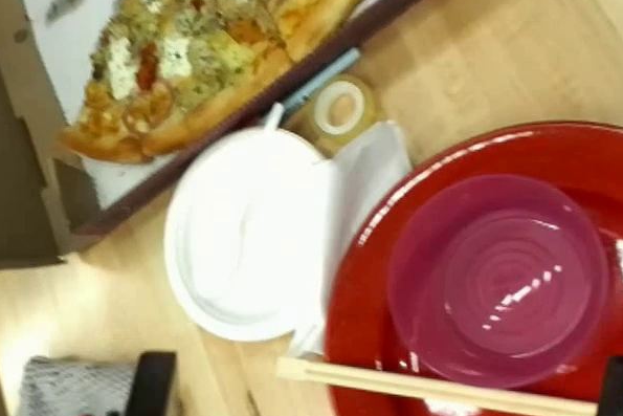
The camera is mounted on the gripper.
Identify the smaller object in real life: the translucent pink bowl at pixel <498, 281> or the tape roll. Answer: tape roll
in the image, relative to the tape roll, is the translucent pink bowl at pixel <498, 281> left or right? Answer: right
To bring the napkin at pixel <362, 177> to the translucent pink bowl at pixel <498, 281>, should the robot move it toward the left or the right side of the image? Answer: right
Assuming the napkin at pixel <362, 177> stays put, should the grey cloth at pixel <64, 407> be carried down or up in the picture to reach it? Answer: up
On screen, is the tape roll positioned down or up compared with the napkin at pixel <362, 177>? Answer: up
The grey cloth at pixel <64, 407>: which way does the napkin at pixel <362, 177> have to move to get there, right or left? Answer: left
